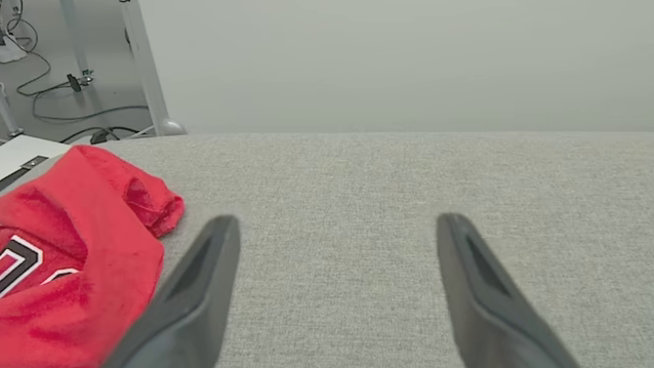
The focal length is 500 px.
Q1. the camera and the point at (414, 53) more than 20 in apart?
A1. Yep

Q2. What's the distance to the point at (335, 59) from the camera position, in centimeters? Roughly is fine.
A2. 68 cm, roughly.

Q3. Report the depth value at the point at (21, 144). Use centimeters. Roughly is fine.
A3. It's roughly 91 cm from the lens.

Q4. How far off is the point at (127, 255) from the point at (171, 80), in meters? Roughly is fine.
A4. My estimate is 0.53 m.

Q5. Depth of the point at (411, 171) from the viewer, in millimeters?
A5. The depth is 405 mm.

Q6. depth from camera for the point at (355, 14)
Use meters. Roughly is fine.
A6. Close to 0.64 m.

